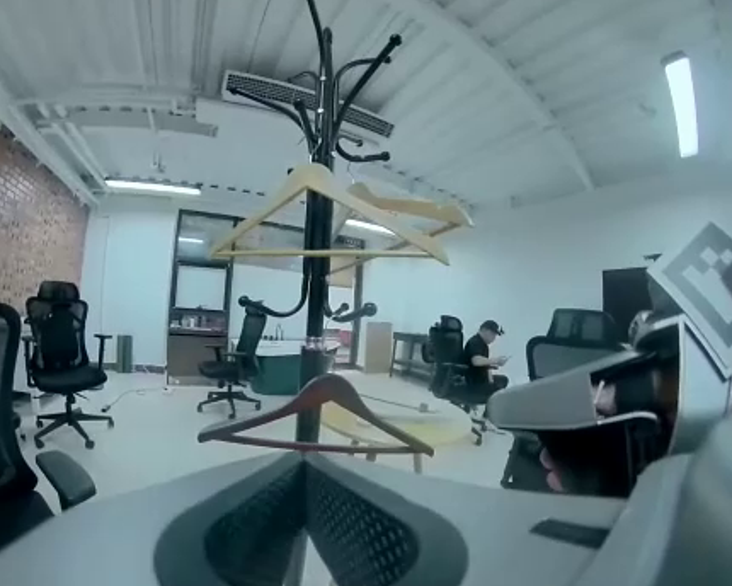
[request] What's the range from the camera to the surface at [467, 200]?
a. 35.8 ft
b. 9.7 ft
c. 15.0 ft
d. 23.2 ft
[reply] d
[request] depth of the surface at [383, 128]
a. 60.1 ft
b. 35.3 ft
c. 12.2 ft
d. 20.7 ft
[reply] c
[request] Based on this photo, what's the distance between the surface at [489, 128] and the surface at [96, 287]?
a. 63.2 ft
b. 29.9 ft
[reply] b
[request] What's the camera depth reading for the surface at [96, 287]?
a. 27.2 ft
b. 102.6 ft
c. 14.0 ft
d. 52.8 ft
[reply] c
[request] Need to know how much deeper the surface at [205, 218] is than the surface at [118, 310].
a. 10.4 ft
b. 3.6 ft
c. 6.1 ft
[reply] c
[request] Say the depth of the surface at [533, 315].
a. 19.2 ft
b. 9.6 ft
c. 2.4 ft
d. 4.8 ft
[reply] a
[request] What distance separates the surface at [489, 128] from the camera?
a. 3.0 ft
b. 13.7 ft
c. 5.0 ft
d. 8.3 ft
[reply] b
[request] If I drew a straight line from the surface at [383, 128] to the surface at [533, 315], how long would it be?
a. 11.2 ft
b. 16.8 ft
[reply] b
